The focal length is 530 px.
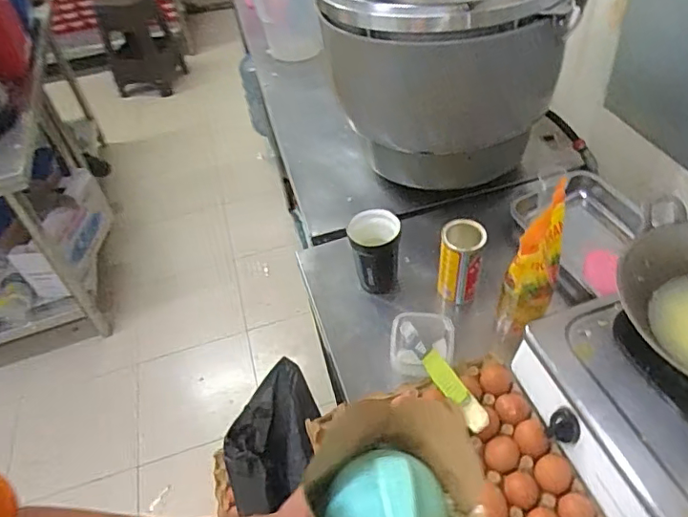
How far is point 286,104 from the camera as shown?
1472 millimetres

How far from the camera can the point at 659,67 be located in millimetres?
1195

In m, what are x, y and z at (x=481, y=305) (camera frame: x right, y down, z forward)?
(0.273, 0.092, 1.043)

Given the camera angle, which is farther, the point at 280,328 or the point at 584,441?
the point at 280,328

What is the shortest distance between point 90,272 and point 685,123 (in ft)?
6.538

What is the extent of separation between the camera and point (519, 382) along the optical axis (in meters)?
0.781

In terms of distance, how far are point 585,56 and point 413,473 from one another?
1274mm

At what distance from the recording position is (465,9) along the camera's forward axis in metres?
0.823

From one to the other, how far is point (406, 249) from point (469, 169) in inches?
8.30

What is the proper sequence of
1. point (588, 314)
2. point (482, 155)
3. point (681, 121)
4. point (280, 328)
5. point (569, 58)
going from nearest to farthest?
point (588, 314), point (482, 155), point (681, 121), point (569, 58), point (280, 328)

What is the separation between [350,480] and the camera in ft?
1.369

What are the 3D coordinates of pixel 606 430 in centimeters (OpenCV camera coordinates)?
(33.4, 21.8, 66.3)

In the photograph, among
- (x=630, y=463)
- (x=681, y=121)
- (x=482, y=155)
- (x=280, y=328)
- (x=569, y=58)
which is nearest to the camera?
(x=630, y=463)

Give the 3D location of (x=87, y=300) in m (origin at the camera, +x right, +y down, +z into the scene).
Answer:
(-0.910, 0.148, 1.969)

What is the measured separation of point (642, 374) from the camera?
68.0 cm

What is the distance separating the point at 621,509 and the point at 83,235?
79.16 inches

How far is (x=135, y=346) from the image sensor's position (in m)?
2.112

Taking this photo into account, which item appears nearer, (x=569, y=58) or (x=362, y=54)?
(x=362, y=54)

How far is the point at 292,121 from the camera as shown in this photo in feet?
4.807

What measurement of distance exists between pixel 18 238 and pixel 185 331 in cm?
71.8

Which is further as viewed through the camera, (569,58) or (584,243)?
(569,58)

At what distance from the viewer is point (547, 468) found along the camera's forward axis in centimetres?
69.0

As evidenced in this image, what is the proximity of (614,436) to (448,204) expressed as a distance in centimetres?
58.1
